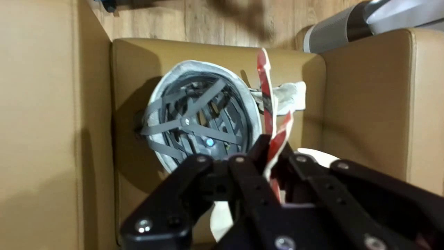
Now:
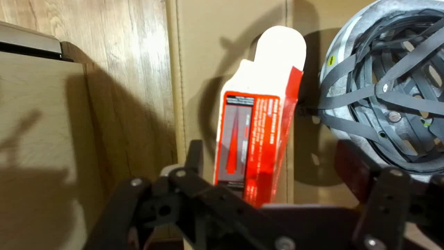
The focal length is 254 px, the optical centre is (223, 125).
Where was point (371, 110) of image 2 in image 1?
[194, 137]
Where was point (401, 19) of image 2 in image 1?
[192, 77]
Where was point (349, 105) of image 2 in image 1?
[163, 132]
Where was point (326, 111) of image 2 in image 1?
[149, 136]
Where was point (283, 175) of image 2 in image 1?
[72, 180]
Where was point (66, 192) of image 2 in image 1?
out of view
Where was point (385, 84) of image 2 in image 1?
[186, 119]
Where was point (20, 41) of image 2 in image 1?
out of view
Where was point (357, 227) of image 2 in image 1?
on the gripper
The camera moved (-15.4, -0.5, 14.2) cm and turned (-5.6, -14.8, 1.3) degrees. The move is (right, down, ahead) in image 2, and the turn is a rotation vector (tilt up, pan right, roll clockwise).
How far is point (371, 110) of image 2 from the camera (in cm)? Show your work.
In image 1: (194, 137)
Lens distortion: small
Without the rotation = (194, 137) rotated by (5.6, 14.8, -1.3) degrees = (260, 112)
Parallax in x = 260 - 371 = -111 px
Pixels from centre = 260 - 223 = 37 px
Depth = (focal length · move right - pixels from centre · move ahead) / parallax = (254 · (-15.4) - 37 · 14.2) / (-111) = (-3911.6 - 525.4) / (-111) = -4437 / (-111) = 40.0 cm
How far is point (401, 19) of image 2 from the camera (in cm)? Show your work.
In image 1: (192, 77)
Lens distortion: small
Without the rotation = (192, 77) rotated by (5.6, 14.8, -1.3) degrees = (257, 50)
Parallax in x = 257 - 401 = -144 px
Pixels from centre = 257 - 223 = 34 px
Depth = (focal length · move right - pixels from centre · move ahead) / parallax = (254 · (-15.4) - 34 · 14.2) / (-144) = (-3911.6 - 482.8) / (-144) = -4394.4 / (-144) = 30.5 cm
